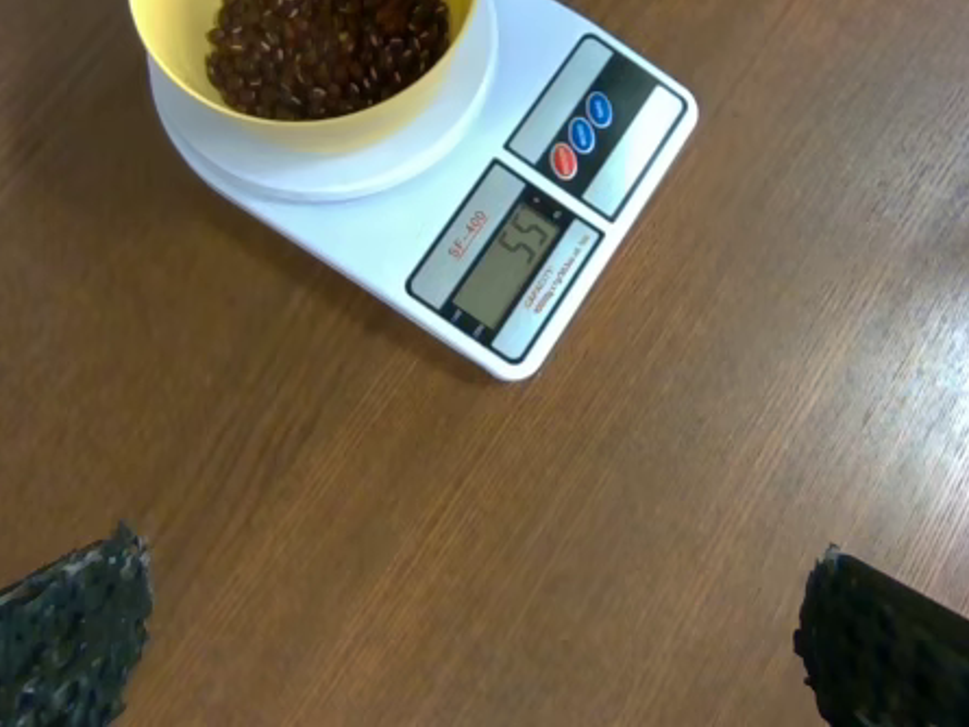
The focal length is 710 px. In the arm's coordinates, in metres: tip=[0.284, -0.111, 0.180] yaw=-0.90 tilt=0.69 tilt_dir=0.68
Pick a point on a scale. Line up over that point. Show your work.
Scale: at (541, 214)
Spot straight below the gripper: (485, 535)
Offset right in the image ≈ 0.021 m
Offset up in the image ≈ 0.129 m
Image right, in the arm's axes = (cos(yaw), sin(yaw)) = (cos(-0.90), sin(-0.90)) = (0.622, -0.783)
Image up, in the arm's axes = (-sin(yaw), cos(yaw)) = (0.783, 0.622)
Move = offset right × image right + offset up × image up = 0.021 × (0.622, -0.783) + 0.129 × (0.783, 0.622) = (0.114, 0.064) m
Goal = tip + move = (0.284, -0.111) + (0.114, 0.064) = (0.398, -0.047) m
Length of the move = √(0.114² + 0.064²) = 0.131 m
Lined up to begin with (within 0.02 m)? 0.131 ≥ 0.02, so no
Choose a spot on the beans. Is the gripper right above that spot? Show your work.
Beans: at (327, 25)
Spot straight below the gripper: (485, 535)
Offset right in the image ≈ -0.064 m
Offset up in the image ≈ 0.194 m
Image right, in the arm's axes = (cos(yaw), sin(yaw)) = (cos(-0.90), sin(-0.90)) = (0.622, -0.783)
Image up, in the arm's axes = (-sin(yaw), cos(yaw)) = (0.783, 0.622)
Move = offset right × image right + offset up × image up = -0.064 × (0.622, -0.783) + 0.194 × (0.783, 0.622) = (0.112, 0.171) m
Goal = tip + move = (0.284, -0.111) + (0.112, 0.171) = (0.396, 0.060) m
Length of the move = √(0.112² + 0.171²) = 0.204 m
Lined up (within 0.02 m)? 0.204 ≥ 0.02, so no
